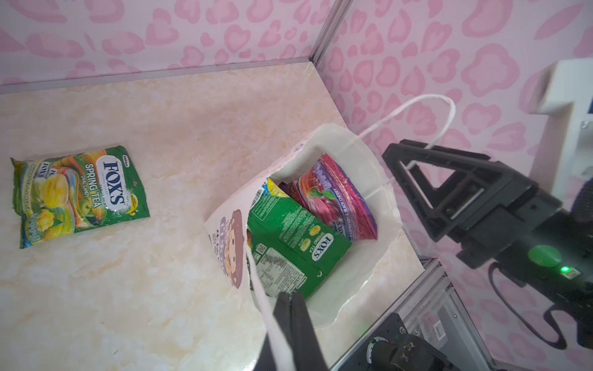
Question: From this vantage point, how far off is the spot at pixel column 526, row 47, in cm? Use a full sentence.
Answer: The distance from the camera to the spot at pixel column 526, row 47 is 36.5cm.

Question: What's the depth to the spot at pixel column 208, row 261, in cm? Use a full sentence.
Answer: The depth of the spot at pixel column 208, row 261 is 40.5cm.

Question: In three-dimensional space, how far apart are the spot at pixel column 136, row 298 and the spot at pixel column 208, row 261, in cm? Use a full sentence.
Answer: The vector from the spot at pixel column 136, row 298 to the spot at pixel column 208, row 261 has a length of 12.2cm.

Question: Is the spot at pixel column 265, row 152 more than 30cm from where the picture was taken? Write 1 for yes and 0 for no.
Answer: 1

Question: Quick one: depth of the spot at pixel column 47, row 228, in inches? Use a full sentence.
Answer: The spot at pixel column 47, row 228 is at a depth of 12.7in.

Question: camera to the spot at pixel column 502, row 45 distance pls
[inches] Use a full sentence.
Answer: From the viewpoint of this photo, the spot at pixel column 502, row 45 is 15.2in away.

